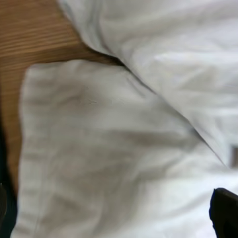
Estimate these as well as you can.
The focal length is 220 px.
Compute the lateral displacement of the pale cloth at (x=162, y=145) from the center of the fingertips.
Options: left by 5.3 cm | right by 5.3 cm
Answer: right by 5.3 cm
